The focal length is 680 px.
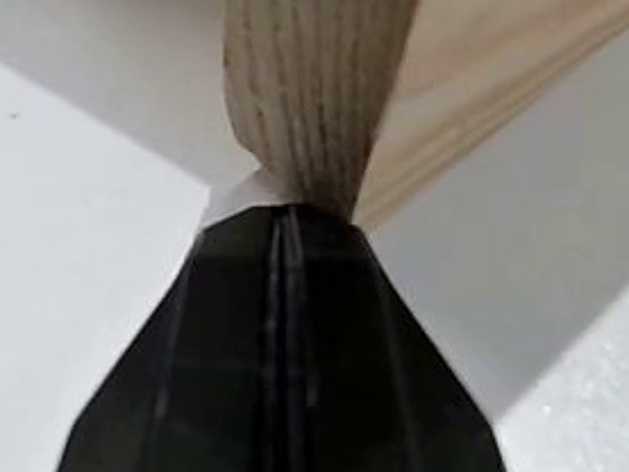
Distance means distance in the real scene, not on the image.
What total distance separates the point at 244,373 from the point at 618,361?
5.4 cm

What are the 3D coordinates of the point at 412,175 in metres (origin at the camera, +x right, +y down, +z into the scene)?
(0.014, -0.009, 0.097)

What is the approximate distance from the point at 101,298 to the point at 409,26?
0.188 feet

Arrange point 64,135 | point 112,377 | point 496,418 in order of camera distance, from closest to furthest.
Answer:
1. point 112,377
2. point 496,418
3. point 64,135

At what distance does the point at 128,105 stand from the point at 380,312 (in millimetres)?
70

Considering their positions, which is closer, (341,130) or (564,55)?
(341,130)

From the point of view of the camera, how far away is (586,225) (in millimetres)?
105

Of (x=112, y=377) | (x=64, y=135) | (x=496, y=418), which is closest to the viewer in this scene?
(x=112, y=377)

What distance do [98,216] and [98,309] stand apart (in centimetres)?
1.6

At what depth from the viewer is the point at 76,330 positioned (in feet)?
0.31

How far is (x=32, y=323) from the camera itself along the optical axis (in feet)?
0.31

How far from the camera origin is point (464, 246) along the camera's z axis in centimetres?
10.2

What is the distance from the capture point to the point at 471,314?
96mm

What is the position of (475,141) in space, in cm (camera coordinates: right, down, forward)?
(2.5, -1.5, 10.8)

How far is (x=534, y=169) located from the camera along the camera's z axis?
0.11 m

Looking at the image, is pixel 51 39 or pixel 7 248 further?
pixel 51 39

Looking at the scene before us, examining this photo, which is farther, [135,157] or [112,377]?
[135,157]

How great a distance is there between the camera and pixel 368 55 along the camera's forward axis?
0.07 meters

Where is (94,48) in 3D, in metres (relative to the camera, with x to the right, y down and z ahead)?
(-0.042, -0.036, 0.127)

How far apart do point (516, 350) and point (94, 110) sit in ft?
0.26

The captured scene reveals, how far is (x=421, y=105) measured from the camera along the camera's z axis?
8.2 cm

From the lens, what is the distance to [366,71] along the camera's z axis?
7.1 centimetres
